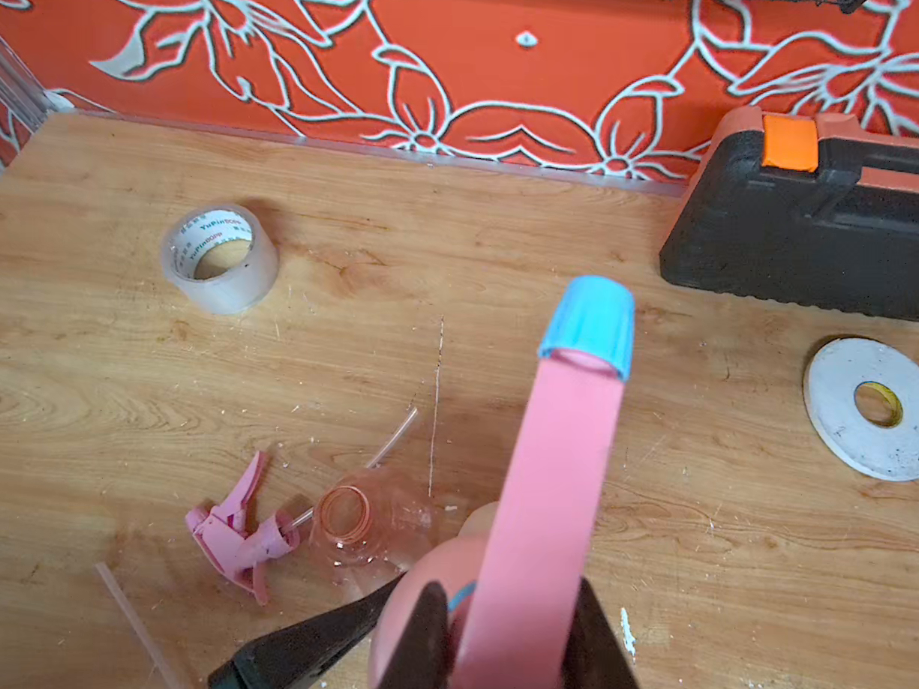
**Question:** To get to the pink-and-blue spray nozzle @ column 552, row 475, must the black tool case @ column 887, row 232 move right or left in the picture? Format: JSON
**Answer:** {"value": "left"}

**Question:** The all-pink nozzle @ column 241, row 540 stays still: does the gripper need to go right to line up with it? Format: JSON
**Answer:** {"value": false}

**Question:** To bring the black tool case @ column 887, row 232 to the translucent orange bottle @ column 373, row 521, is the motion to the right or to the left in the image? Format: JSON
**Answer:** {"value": "left"}

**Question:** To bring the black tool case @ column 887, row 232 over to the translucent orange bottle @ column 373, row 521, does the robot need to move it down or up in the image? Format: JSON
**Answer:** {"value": "down"}

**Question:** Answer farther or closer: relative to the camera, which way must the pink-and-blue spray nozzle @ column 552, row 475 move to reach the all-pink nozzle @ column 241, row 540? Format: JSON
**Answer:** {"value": "farther"}

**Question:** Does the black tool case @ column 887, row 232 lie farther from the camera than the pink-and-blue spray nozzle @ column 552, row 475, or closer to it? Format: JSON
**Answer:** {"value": "farther"}

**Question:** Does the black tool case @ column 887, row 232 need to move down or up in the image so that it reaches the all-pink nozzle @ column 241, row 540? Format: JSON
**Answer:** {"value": "down"}

